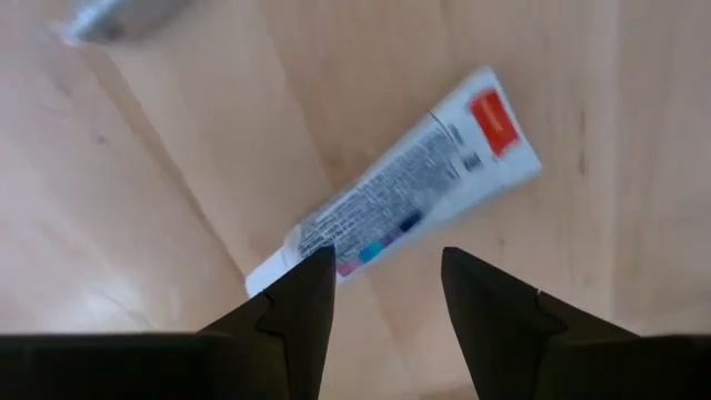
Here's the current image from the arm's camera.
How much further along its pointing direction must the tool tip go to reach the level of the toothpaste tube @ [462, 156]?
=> ~1.1 centimeters
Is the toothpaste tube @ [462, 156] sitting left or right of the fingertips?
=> Right
